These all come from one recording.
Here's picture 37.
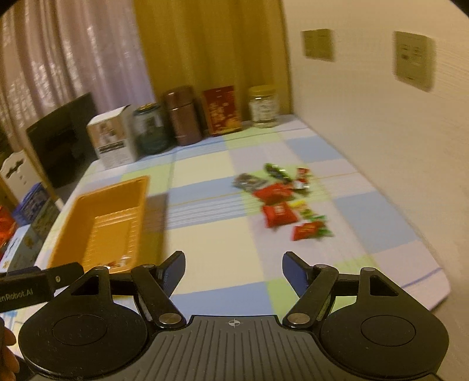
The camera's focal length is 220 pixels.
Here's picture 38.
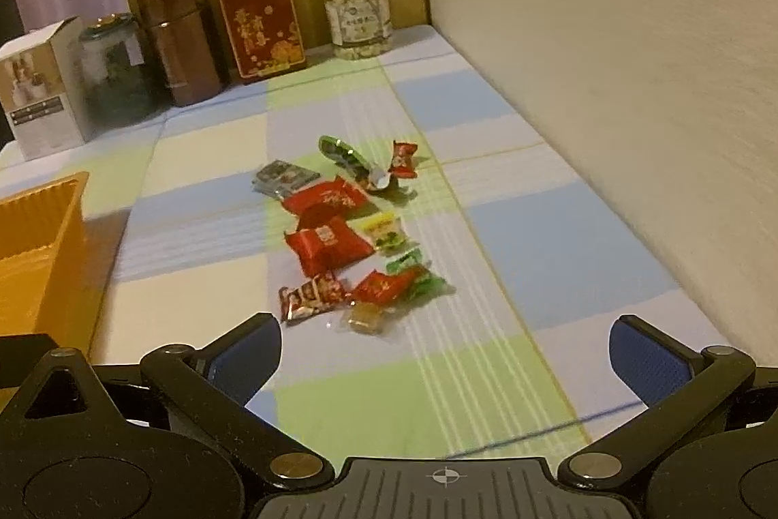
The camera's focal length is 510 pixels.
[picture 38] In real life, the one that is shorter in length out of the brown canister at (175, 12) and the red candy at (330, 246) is the red candy.
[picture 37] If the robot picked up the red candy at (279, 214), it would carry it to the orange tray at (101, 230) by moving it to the left in the frame.
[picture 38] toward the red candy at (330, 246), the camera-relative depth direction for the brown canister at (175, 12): closer
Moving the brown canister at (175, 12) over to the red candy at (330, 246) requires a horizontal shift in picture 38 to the right.
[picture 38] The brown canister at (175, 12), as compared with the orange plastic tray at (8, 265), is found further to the right in the image.
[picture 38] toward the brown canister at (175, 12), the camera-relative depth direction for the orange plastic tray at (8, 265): farther
